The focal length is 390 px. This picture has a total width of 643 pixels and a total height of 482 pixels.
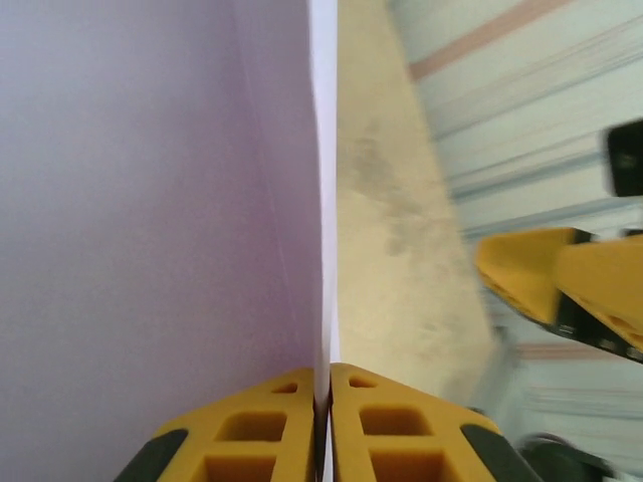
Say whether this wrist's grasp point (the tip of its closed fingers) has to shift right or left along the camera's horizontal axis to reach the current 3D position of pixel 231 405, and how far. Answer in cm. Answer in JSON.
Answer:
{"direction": "left", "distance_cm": 1.7}

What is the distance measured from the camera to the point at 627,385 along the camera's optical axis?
606 mm

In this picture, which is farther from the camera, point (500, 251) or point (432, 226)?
point (432, 226)

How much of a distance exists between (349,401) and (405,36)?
2.251 ft

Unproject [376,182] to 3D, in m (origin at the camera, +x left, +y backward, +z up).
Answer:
(-0.070, -0.467, 0.067)

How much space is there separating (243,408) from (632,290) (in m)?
0.15

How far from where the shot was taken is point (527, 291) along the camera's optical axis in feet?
0.72

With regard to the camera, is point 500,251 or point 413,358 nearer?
point 500,251

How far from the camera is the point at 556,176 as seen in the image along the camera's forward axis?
0.57 meters

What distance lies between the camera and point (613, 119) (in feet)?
1.69

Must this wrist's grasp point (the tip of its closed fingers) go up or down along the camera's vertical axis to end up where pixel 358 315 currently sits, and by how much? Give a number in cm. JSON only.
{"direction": "down", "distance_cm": 4.3}

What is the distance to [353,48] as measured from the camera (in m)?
0.49

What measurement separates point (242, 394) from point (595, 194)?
63.4 centimetres

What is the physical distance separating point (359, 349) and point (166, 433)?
336 millimetres

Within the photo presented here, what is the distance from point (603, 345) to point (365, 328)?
21.8 cm

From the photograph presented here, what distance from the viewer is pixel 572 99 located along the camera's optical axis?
0.54m

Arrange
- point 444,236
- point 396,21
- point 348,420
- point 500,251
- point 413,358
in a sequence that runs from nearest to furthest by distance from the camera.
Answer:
1. point 348,420
2. point 500,251
3. point 413,358
4. point 444,236
5. point 396,21

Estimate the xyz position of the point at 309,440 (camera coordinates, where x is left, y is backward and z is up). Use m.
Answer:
(0.001, -0.061, -0.032)

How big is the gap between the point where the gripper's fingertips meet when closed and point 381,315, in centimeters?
33.9

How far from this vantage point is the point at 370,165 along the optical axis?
0.47 m

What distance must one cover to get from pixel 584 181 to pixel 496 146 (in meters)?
0.13

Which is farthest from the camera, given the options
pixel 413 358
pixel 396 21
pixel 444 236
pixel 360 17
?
pixel 396 21

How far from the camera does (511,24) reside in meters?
0.55

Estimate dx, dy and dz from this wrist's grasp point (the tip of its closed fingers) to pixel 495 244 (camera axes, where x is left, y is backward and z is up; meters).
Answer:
(-0.099, -0.124, 0.031)

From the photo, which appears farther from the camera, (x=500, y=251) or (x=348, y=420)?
(x=500, y=251)

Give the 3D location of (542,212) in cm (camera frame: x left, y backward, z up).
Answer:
(-34.6, -59.8, 4.0)

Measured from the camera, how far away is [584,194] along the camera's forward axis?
1.835 ft
